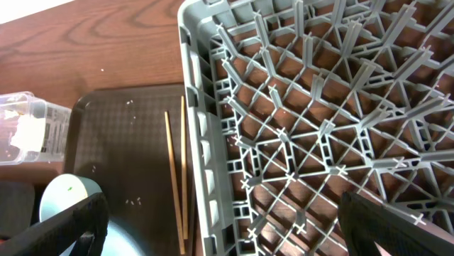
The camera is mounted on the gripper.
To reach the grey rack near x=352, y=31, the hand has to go right.
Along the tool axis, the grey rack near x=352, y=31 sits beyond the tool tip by 8.8 in.
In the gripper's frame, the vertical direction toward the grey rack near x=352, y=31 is up.
